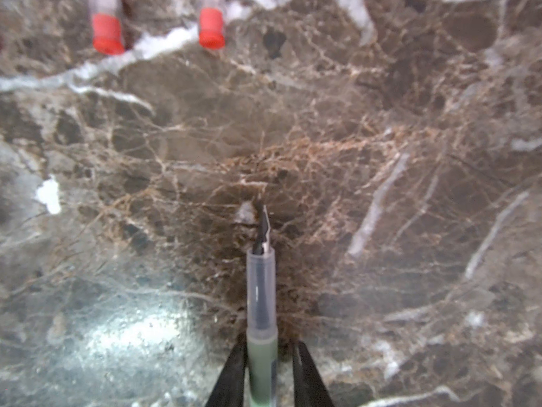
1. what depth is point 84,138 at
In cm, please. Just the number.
7.9
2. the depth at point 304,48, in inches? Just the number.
3.2
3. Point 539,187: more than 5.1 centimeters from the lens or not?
yep
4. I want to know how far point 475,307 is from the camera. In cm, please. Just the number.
10.7
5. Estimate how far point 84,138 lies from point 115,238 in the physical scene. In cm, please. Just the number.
3.4
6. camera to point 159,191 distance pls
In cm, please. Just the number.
8.4
